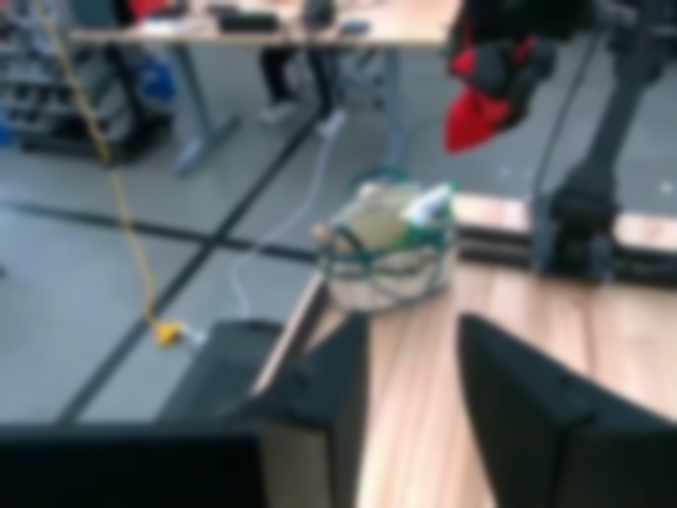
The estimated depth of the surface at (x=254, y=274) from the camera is 2.05 m.
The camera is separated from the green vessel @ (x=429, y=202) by 0.63 m.
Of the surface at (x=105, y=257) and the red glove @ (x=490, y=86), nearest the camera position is the red glove @ (x=490, y=86).
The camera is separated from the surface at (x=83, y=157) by 3.00 m.
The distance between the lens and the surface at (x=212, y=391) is 0.82 m.
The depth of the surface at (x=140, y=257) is 2.21 m.
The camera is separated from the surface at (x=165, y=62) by 3.68 m.
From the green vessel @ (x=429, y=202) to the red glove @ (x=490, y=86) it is 0.28 m.
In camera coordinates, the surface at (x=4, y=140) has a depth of 3.17 m.
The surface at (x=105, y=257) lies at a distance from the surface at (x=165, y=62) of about 2.09 m.
